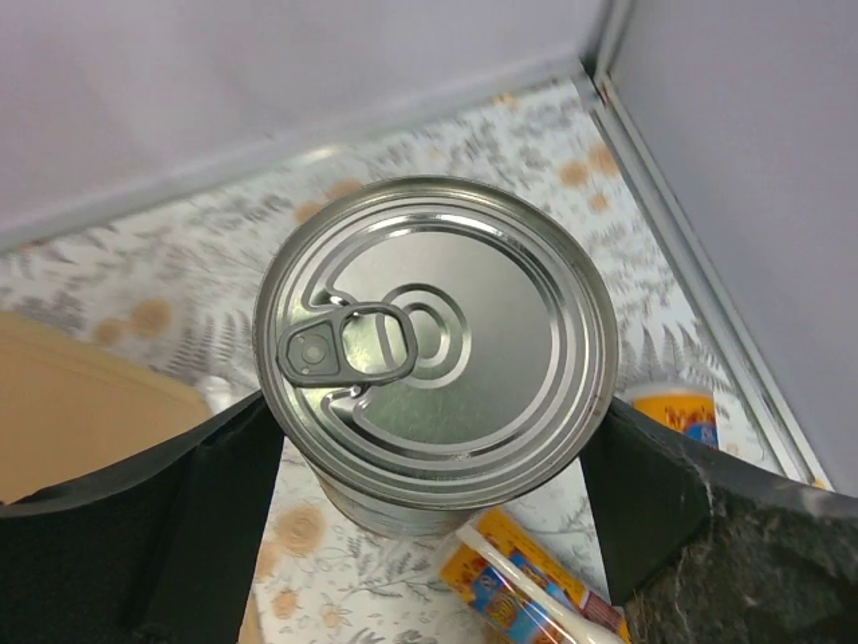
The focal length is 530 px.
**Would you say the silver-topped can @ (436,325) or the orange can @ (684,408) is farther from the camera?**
the orange can

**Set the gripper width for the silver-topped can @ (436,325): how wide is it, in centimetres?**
about 7.8cm

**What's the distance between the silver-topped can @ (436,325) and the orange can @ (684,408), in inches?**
about 12.6in

